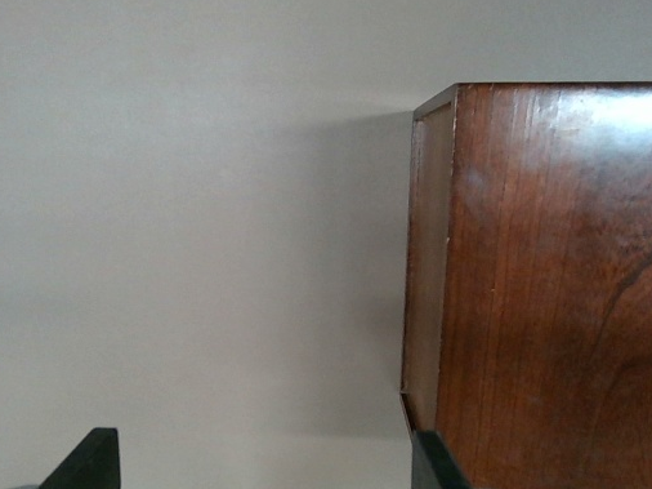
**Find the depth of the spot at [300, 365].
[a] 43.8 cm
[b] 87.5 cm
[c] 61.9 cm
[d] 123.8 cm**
[c]

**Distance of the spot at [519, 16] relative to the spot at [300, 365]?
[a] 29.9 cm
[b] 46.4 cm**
[b]

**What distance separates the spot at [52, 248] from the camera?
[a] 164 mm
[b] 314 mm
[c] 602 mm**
[c]

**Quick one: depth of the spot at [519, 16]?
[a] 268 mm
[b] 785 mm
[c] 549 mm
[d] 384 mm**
[c]

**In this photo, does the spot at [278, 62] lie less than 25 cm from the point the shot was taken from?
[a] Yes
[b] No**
[b]

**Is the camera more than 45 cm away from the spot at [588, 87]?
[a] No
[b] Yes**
[a]

